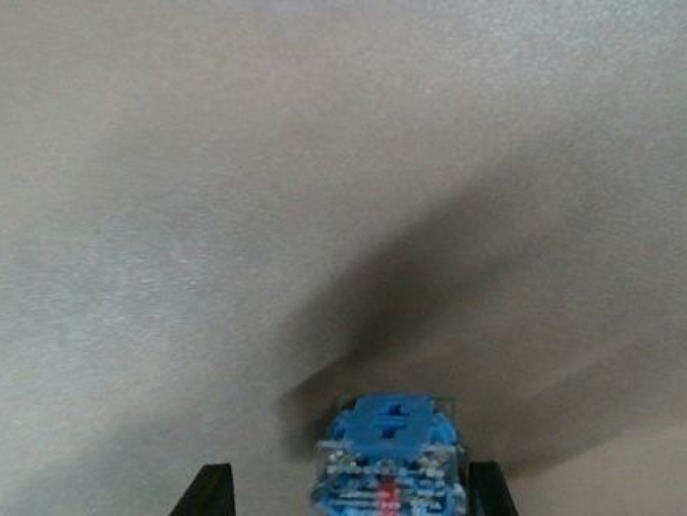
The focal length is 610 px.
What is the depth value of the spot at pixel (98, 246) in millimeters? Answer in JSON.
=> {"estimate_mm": 171}
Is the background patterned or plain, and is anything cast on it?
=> plain, with soft dark shadows
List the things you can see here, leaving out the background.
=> blue and clear part, two black gripper fingers
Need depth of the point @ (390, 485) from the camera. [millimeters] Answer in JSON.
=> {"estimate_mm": 130}
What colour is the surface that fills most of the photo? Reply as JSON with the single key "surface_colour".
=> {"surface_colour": "greyish beige"}
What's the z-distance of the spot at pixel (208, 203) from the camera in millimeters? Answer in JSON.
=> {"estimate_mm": 162}
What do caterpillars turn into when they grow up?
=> Caterpillars turn into butterflies or moths.
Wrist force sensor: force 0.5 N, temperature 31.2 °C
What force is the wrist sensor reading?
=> The wrist sensor reads a force of 0.5 N.
